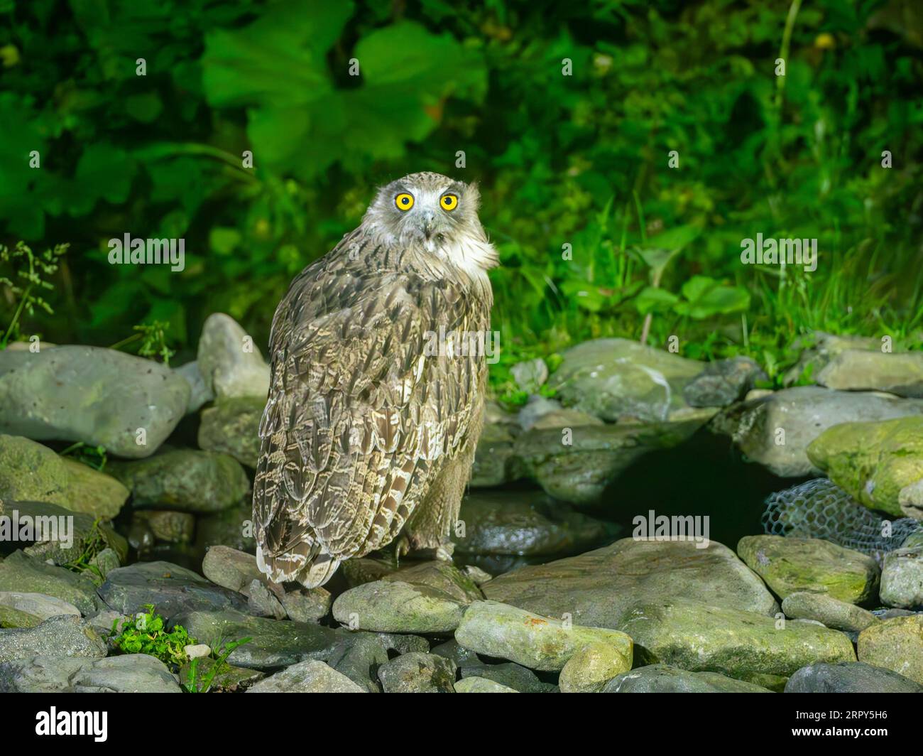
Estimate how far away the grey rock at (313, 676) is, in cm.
289.8
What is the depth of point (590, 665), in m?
2.996
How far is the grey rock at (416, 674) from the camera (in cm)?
300.8
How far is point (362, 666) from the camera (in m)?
3.176
